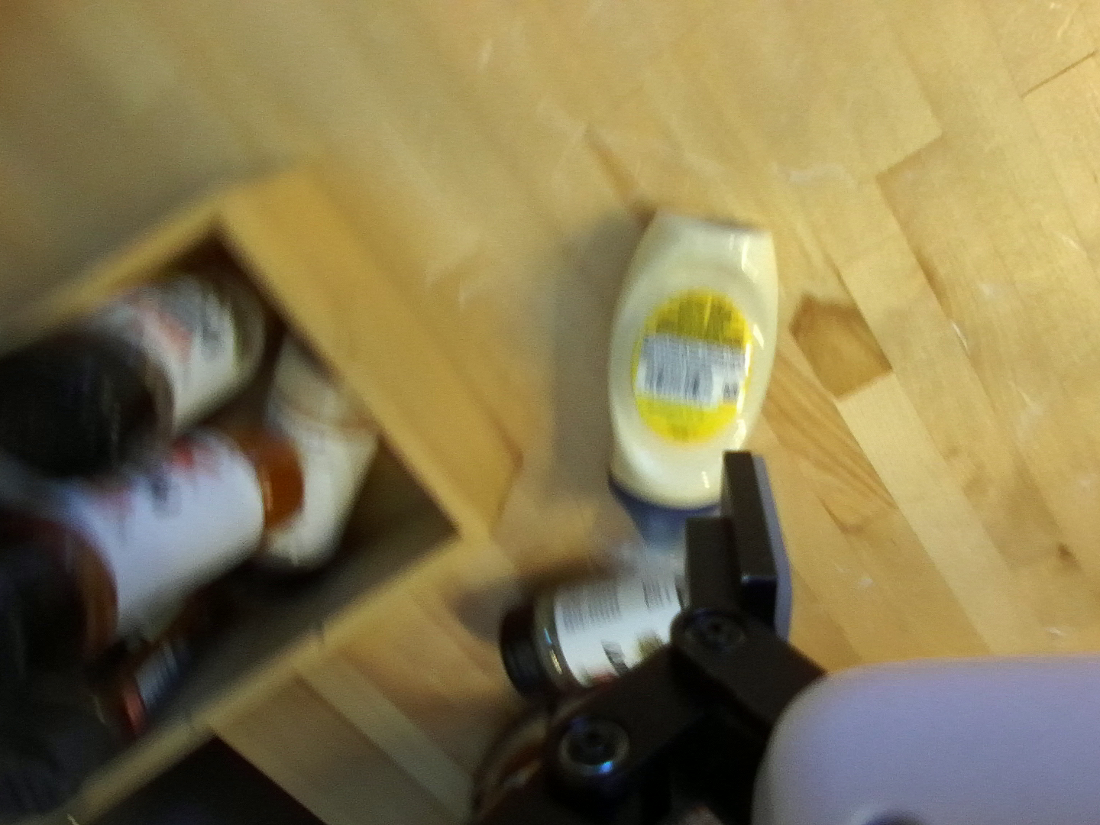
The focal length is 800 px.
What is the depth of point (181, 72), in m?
0.296
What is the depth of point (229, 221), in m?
0.253
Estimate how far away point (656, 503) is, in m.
0.312
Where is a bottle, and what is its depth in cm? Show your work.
Position in the image: (89, 396)
Opposite edges: (88, 318), (156, 449)
Size in the image = √((156 − 88)² + (449 − 318)²) = 148 px
Real size ≈ 4.6 cm
Depth = focal length × real size / size in the image = 800 × 4.6 / 148 = 24.9 cm
